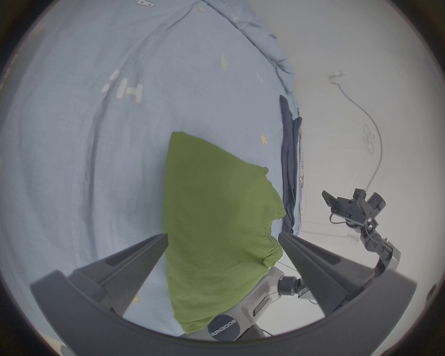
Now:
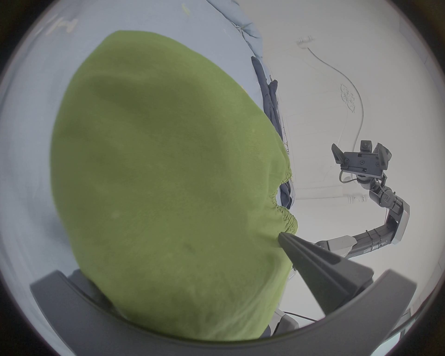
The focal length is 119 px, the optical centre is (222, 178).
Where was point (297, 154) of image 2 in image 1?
[311, 188]
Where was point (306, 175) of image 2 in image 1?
[315, 210]
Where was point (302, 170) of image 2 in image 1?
[312, 204]
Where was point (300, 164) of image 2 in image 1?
[312, 198]
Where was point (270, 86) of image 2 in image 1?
[295, 122]
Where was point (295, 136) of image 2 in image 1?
[312, 171]
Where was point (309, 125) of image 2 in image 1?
[327, 162]
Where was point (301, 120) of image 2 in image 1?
[321, 156]
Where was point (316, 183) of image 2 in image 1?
[323, 219]
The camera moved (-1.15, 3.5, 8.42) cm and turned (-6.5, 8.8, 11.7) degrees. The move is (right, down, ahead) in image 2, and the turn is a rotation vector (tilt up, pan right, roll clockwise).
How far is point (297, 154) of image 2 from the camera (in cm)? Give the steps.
In image 1: (311, 188)
Lens distortion: too large to triangulate
Estimated depth ≈ 74.7 cm
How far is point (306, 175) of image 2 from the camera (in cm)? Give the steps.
In image 1: (315, 210)
Lens distortion: too large to triangulate
Estimated depth ≈ 72.1 cm
